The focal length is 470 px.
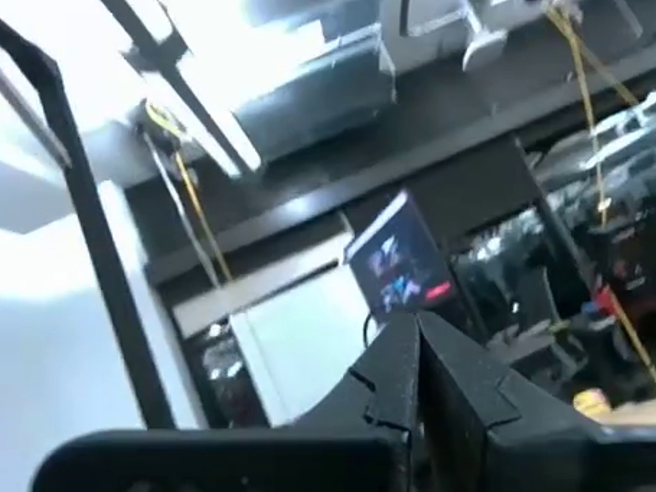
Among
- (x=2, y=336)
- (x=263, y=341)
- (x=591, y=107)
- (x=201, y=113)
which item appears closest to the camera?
(x=2, y=336)

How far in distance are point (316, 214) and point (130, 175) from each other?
1421 mm

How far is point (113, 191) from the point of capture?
3.778 m

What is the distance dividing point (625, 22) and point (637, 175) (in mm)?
1384

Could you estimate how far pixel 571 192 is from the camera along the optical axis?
149.97 inches

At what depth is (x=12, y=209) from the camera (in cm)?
259.5

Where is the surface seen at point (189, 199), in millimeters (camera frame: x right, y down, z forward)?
(-1083, -364, 3831)

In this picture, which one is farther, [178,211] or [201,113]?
[178,211]

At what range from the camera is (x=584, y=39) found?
3.898 m

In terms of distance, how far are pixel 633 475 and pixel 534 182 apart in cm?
423.1

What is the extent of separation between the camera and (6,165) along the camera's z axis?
2366 millimetres

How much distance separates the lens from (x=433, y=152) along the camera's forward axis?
3803mm

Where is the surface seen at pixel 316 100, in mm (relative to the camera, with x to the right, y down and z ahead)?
(-78, -1096, 3556)

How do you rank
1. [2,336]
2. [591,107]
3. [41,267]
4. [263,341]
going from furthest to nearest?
[591,107], [263,341], [41,267], [2,336]

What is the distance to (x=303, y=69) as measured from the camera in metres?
3.374

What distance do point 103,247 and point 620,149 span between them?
4.181 m

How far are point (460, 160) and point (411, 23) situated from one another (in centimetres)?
116.5

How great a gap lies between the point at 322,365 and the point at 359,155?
5.574ft

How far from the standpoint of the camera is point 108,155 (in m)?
3.404

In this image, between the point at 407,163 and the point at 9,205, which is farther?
the point at 407,163

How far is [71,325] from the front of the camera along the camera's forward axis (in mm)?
2459

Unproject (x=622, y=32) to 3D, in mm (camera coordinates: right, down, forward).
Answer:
(2581, -1879, 3858)

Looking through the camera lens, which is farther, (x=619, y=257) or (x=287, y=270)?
(x=287, y=270)
